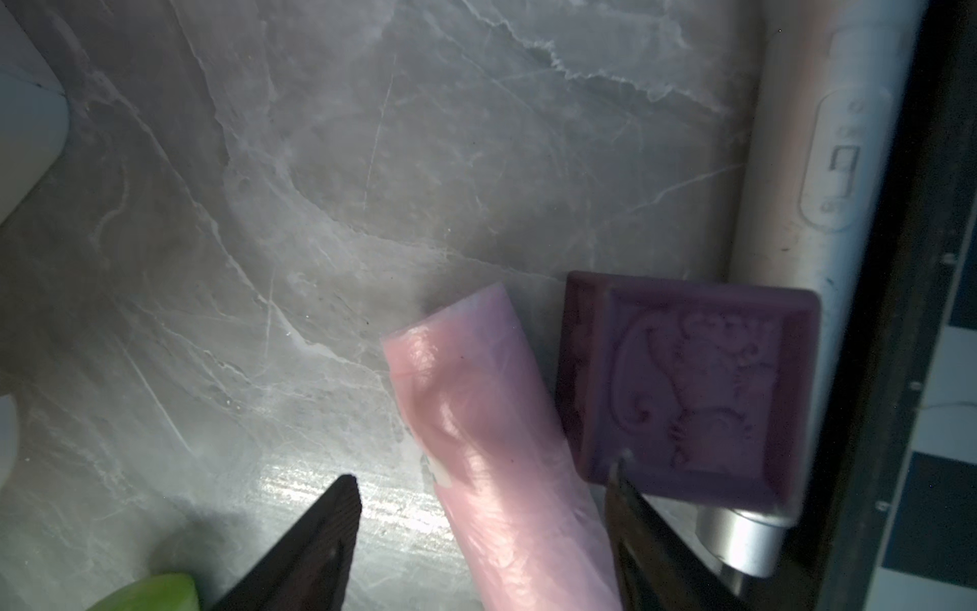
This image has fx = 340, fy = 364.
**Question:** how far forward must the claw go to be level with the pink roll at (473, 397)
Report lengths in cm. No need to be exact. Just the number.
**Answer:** 2

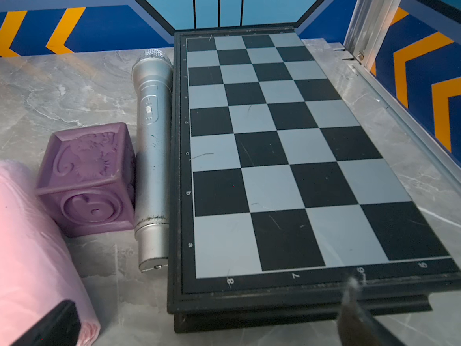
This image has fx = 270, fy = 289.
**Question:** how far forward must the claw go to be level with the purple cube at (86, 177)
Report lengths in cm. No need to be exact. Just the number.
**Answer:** 9

